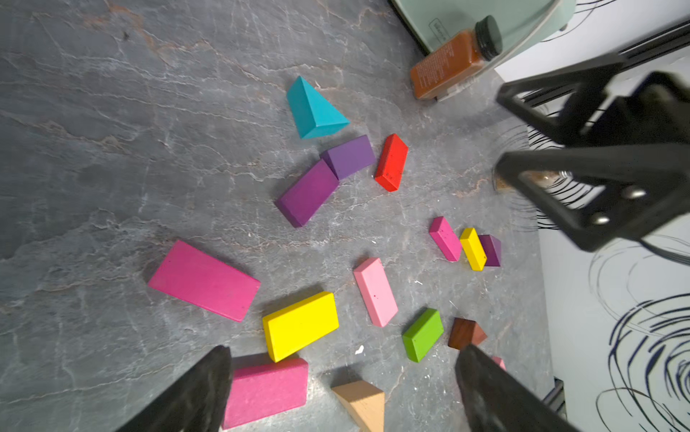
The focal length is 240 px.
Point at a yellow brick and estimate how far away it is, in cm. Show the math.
Pixel: (307, 320)
Edges: (266, 341), (336, 311)
Size in the image = sqrt((336 - 266)^2 + (341 - 311)^2) = 76 px
Physical size ≈ 6.1 cm
Distance = focal length * physical size / size in the image = 240 * 6.1 / 76 = 19.3 cm
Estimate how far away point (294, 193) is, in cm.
20.3
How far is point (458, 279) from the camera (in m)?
0.37
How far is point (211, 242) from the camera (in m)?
0.17
